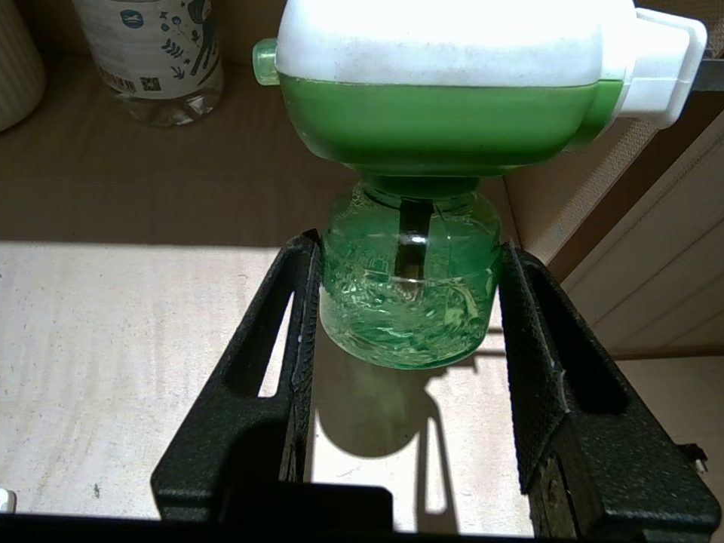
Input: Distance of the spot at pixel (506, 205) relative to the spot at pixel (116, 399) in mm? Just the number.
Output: 233
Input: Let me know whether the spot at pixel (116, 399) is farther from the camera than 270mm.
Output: nope
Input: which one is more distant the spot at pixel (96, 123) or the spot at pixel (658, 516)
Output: spot at pixel (96, 123)
